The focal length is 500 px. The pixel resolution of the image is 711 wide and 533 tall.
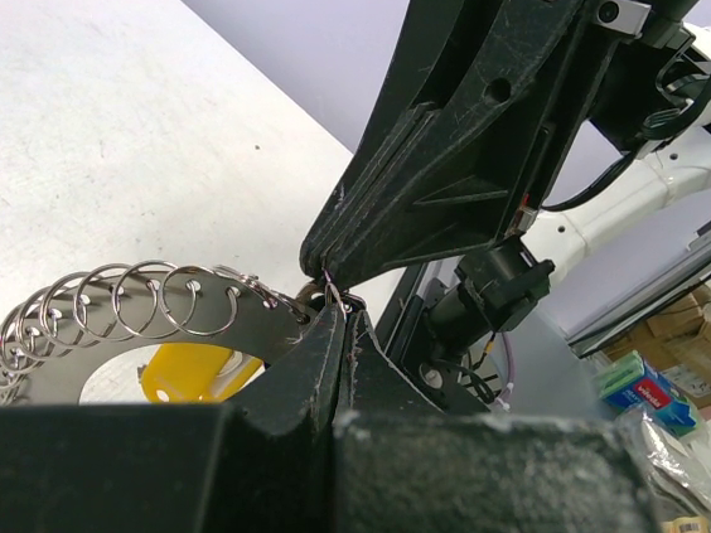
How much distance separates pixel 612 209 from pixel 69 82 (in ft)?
1.712

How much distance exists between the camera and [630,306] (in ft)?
2.475

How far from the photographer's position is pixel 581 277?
0.786 meters

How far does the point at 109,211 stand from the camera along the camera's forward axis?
15.58 inches

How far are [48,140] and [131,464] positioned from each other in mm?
456

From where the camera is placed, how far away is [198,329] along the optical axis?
153mm

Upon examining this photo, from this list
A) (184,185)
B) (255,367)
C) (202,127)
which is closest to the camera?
(255,367)

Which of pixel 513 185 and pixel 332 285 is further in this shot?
pixel 513 185

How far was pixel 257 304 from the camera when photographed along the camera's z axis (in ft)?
0.502

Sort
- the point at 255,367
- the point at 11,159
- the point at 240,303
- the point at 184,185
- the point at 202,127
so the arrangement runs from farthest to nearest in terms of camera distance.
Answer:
the point at 202,127 > the point at 184,185 > the point at 11,159 > the point at 255,367 > the point at 240,303

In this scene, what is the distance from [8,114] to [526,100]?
0.412 metres

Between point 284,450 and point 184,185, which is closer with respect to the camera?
point 284,450

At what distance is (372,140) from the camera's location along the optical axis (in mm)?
163

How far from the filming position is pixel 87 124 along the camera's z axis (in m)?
0.445

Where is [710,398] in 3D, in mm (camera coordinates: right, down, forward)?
(700, 261, 958)

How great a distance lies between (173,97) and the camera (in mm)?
558

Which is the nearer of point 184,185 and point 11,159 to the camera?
point 11,159

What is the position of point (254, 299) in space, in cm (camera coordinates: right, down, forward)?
(-3.1, 1.0, 15.2)

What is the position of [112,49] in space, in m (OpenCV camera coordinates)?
(-0.268, -0.240, 0.545)

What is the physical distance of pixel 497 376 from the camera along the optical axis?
0.597m

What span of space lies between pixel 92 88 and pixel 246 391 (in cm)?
50.0

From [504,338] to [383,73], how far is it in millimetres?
434

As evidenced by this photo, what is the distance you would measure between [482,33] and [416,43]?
2.3 centimetres
